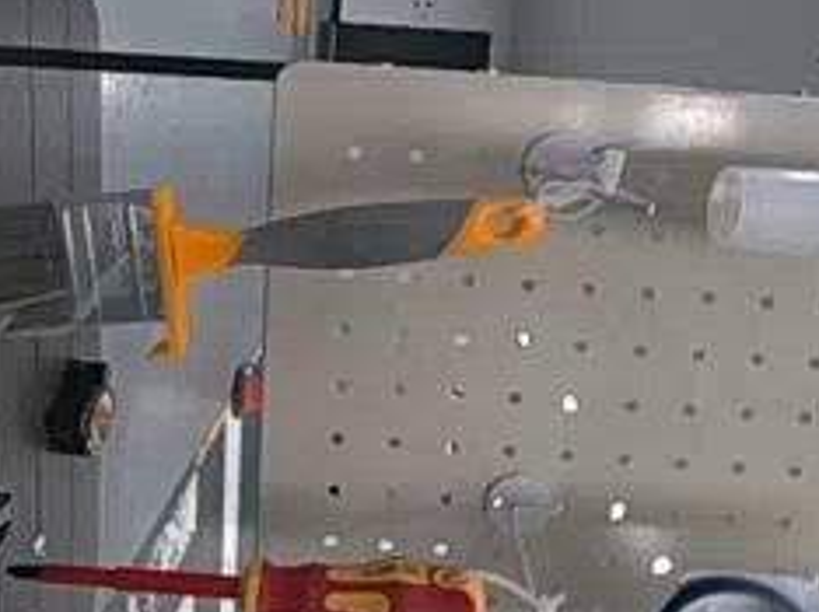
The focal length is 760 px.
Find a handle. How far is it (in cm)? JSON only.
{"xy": [407, 599], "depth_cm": 30.6}
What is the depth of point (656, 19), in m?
3.411
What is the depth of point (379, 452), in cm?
38.5
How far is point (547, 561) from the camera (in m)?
0.395
